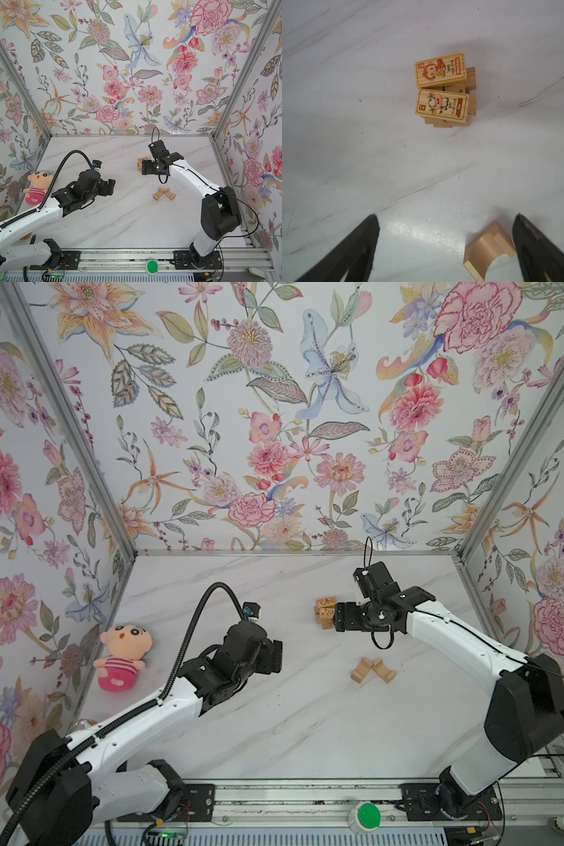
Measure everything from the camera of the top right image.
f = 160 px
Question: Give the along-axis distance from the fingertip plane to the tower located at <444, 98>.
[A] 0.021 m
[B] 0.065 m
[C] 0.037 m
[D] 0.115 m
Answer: D

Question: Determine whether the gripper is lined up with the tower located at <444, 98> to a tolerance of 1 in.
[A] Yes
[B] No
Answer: B

